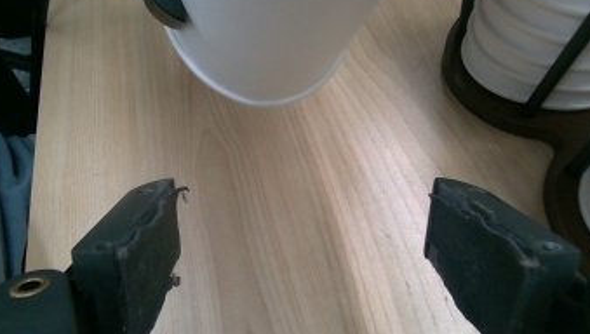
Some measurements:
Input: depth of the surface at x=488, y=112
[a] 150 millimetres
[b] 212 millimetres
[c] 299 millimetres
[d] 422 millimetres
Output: b
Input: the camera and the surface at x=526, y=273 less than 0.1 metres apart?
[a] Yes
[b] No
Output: a
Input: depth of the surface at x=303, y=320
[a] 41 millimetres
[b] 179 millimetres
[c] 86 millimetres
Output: b
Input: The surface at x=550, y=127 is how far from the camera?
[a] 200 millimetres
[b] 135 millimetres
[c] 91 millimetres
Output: a
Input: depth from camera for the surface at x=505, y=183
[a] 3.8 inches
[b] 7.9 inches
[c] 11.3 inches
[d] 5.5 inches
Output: b
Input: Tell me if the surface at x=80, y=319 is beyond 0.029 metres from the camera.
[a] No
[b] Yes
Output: b
